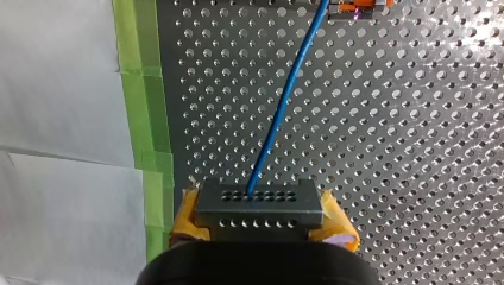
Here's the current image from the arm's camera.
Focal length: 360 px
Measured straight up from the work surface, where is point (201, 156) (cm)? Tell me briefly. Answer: It's 0.0 cm up.
